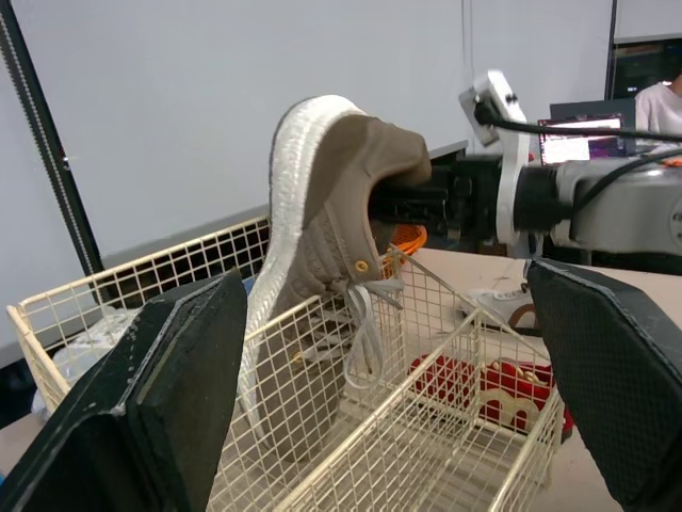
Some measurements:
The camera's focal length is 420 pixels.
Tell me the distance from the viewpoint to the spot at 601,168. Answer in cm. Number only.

24.9

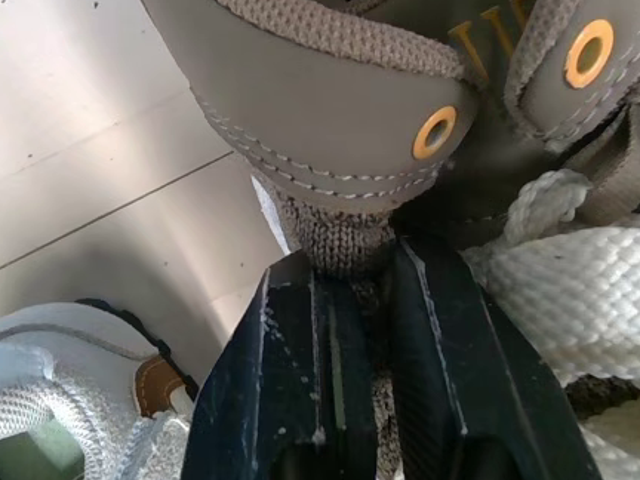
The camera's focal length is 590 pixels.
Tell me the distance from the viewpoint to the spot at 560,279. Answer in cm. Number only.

7.5

